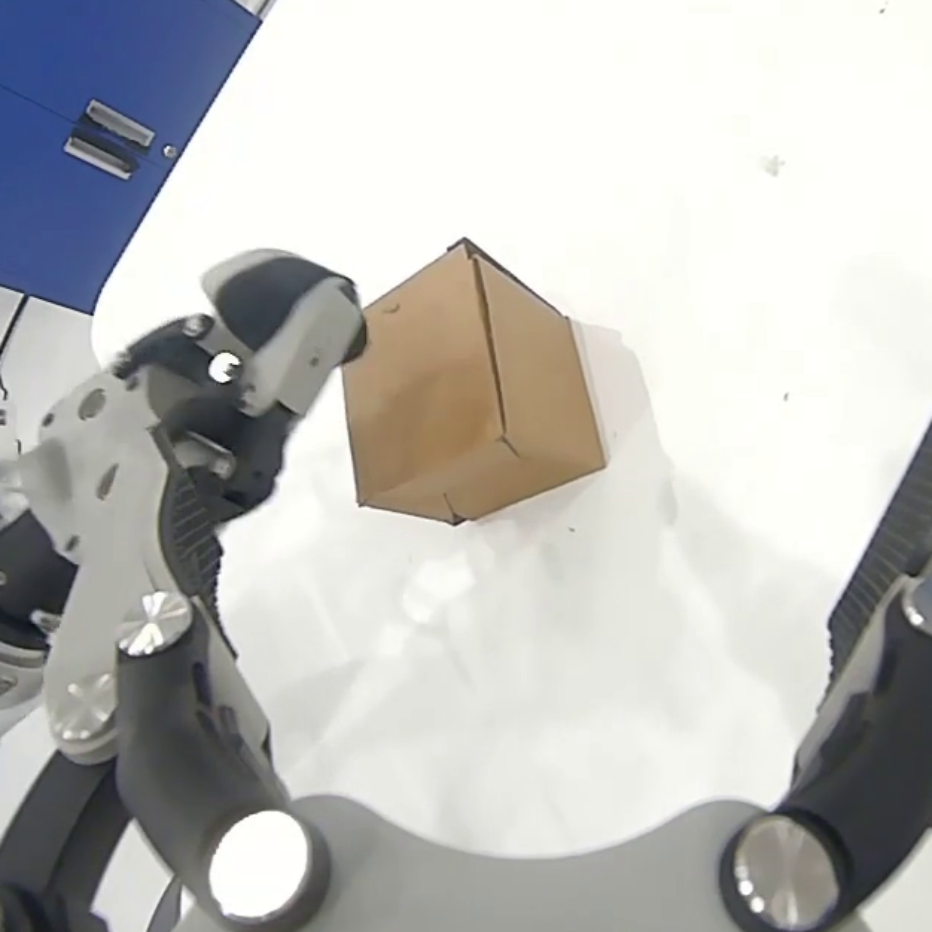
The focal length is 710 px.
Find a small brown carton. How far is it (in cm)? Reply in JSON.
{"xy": [465, 396], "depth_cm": 28.6}
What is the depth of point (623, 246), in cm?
34.7
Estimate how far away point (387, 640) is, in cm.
36.2
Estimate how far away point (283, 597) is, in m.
0.413
